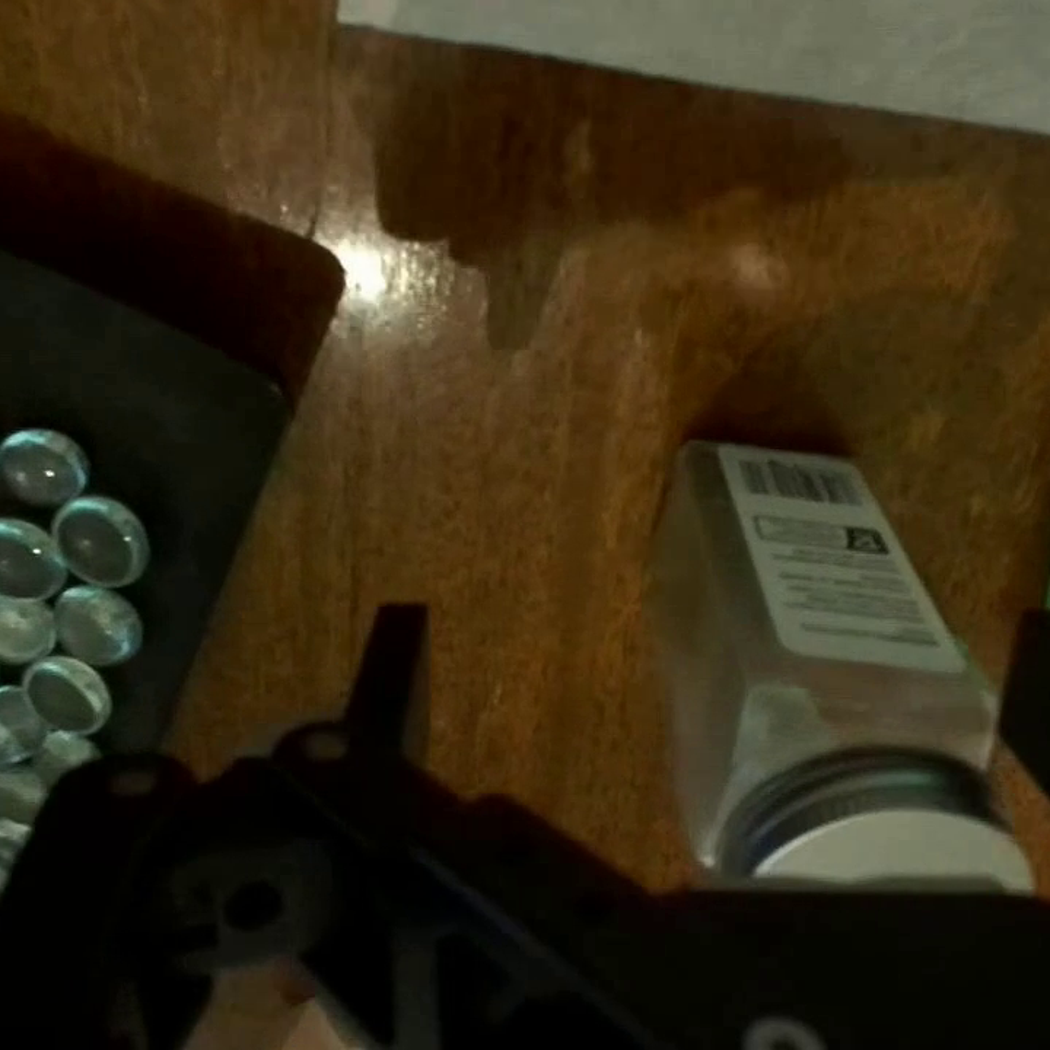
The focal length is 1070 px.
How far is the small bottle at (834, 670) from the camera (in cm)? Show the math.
Physical span ≈ 5.0 cm
Opposite edges: (666, 696), (966, 651)
Span in the image = √((966 - 666)² + (696 - 651)²) = 303 px
Depth = focal length × physical span / span in the image = 1070 × 5.0 / 303 = 17.7 cm
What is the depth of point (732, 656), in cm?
16.1
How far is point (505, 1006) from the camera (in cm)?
8.7
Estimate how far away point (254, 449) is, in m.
0.20
